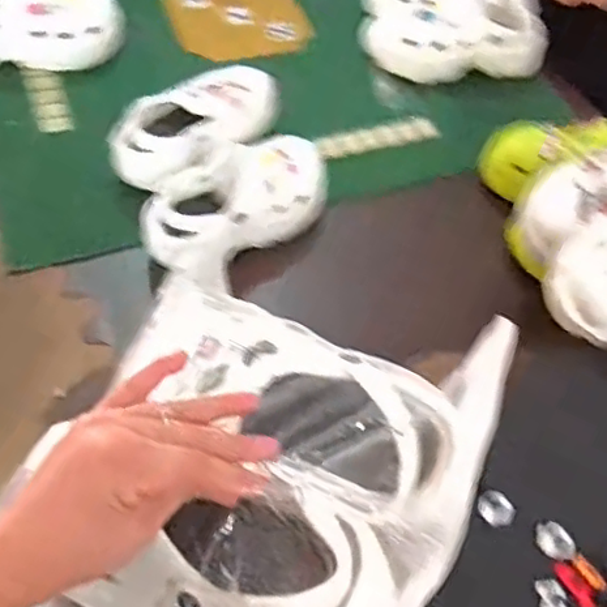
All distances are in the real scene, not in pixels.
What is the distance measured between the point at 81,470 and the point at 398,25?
99.5cm

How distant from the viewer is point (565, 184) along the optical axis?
0.85 metres

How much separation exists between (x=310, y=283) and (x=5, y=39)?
22.85 inches

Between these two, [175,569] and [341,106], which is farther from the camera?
[341,106]

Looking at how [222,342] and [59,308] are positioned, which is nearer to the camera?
[222,342]

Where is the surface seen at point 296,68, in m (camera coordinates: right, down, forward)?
(-0.012, -0.435, 1.390)

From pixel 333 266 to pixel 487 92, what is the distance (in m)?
0.48

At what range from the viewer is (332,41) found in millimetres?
1375

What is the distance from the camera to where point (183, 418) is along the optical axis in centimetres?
39.6

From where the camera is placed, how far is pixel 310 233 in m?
0.97

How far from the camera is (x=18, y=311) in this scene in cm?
90.4

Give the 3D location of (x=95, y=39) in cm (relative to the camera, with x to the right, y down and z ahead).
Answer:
(-30.8, -39.1, 111.0)

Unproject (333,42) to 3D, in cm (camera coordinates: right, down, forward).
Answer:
(5.5, -47.8, 137.5)

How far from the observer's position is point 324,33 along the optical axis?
1.37 m

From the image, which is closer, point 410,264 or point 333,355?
point 333,355

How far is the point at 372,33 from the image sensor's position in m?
1.18

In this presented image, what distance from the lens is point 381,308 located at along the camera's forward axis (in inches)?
34.25

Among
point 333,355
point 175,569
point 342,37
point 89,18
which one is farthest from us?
point 342,37

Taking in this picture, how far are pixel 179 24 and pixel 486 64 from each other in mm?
494

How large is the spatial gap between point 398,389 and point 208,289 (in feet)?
0.58

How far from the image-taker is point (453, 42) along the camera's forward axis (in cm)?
114.9

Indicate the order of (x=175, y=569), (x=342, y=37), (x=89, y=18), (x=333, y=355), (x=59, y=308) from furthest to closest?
(x=342, y=37) → (x=89, y=18) → (x=59, y=308) → (x=333, y=355) → (x=175, y=569)

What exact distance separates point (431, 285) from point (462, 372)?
437 millimetres
